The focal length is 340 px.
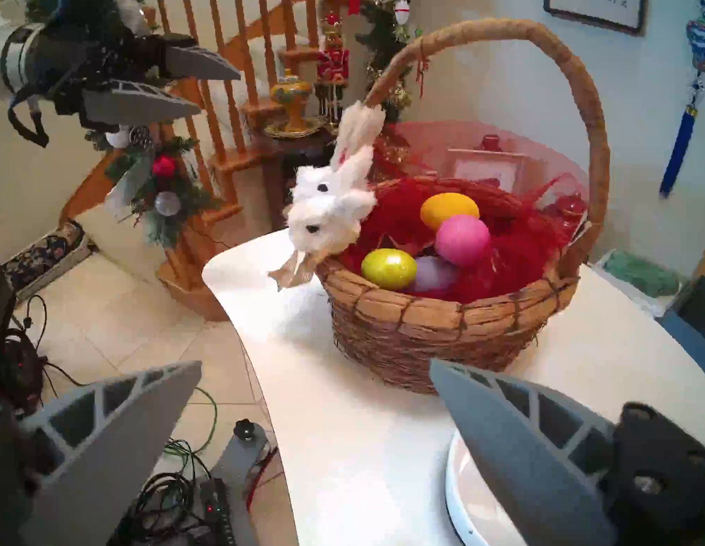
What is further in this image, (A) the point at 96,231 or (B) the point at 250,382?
(A) the point at 96,231

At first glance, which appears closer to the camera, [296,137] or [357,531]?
[357,531]

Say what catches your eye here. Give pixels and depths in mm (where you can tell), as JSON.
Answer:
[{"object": "pink egg", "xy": [463, 239], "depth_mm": 256}, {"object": "basket", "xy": [432, 322], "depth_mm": 235}, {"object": "orange egg", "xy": [450, 210]}, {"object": "pale lilac egg", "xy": [434, 274], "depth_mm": 283}, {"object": "shiny yellow-green egg", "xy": [388, 269], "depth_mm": 271}]

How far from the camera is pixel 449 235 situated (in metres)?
0.262

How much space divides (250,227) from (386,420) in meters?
1.404

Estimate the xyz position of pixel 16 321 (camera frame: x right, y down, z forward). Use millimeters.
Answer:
(-1341, 198, 1089)

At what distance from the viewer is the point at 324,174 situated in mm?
296

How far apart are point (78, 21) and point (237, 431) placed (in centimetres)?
98.1

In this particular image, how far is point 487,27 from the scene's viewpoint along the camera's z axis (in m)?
0.218

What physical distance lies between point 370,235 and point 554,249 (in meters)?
0.160

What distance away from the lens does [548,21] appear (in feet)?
3.575

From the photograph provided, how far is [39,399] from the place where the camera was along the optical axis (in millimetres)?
1068

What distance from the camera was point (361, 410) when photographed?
1.013 ft

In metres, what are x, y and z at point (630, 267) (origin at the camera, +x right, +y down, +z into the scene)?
(0.994, -0.019, 1.144)

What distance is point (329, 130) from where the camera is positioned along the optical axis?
119.4cm

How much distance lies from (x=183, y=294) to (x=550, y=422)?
5.044 feet

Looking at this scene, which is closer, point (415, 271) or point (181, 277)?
point (415, 271)

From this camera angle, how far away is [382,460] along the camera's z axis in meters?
0.274
